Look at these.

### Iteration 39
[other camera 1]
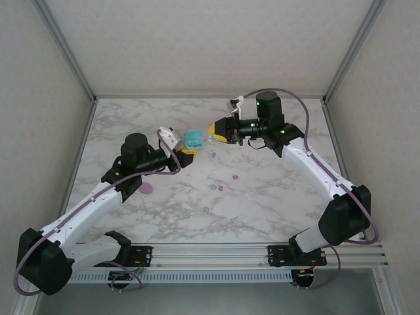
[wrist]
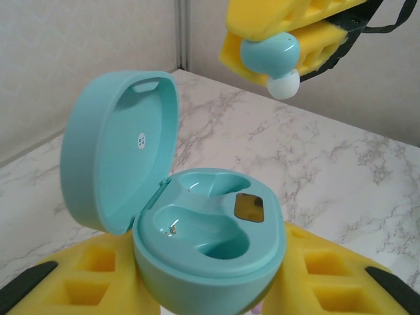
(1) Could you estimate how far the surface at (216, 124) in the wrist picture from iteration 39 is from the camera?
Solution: around 61.1 cm

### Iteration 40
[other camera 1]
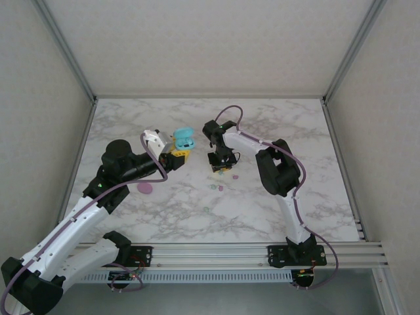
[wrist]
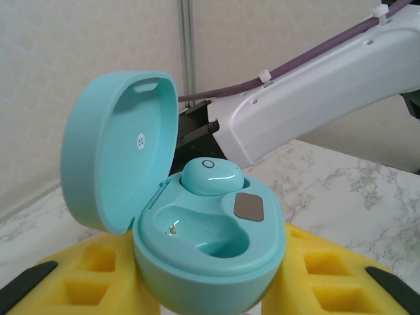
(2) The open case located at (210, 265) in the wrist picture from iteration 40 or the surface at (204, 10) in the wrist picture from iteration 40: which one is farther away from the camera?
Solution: the surface at (204, 10) in the wrist picture from iteration 40
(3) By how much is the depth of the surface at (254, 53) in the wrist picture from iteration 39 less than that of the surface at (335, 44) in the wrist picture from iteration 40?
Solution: 12.2 cm
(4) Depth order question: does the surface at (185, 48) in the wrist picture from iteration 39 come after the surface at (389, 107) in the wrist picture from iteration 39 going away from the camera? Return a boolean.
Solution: true
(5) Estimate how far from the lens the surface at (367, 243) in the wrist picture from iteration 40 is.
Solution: around 46.8 cm
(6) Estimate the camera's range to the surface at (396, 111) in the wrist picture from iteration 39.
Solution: around 63.8 cm
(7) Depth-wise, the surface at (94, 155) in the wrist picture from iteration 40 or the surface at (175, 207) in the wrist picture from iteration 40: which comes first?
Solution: the surface at (94, 155) in the wrist picture from iteration 40
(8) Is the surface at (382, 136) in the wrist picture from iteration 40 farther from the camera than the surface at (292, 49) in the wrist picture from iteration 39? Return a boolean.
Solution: true
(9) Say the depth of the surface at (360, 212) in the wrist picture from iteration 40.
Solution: around 52.6 cm
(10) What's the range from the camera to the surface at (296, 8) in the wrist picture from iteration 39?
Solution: around 8.4 cm
